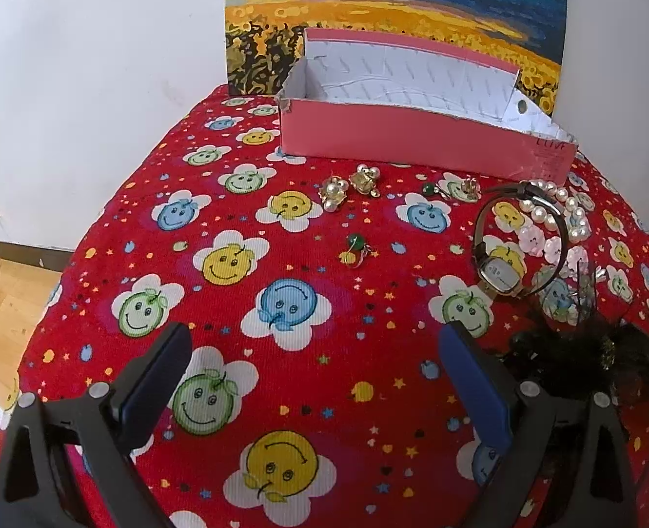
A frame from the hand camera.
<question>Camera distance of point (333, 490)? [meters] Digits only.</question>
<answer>0.085</answer>
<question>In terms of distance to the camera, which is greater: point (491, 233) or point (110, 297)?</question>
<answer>point (491, 233)</answer>
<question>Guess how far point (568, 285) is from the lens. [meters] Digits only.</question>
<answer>0.146</answer>
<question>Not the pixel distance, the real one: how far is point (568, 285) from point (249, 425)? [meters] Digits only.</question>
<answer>0.197</answer>
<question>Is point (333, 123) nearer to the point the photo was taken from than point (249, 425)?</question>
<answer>No.</answer>
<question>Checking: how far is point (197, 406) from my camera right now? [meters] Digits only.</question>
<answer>0.103</answer>
